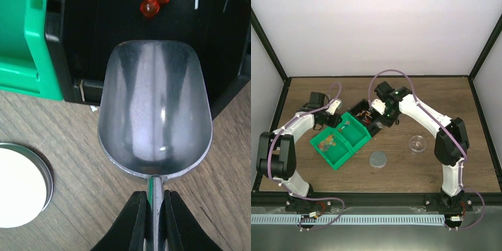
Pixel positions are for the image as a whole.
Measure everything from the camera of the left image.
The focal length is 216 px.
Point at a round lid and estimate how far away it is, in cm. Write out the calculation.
Position in the image: (9, 186)
Opposite edges: (14, 143), (14, 227)
Apparent span = 227 − 143 = 84 px
Real span ≈ 8.4 cm
Distance from the camera = focal length × real span / apparent span = 216 × 8.4 / 84 = 21.6 cm
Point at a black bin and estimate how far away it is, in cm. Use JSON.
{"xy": [235, 48], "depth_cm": 13.5}
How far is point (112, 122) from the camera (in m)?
0.116
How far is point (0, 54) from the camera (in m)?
0.185
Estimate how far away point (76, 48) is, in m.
0.144
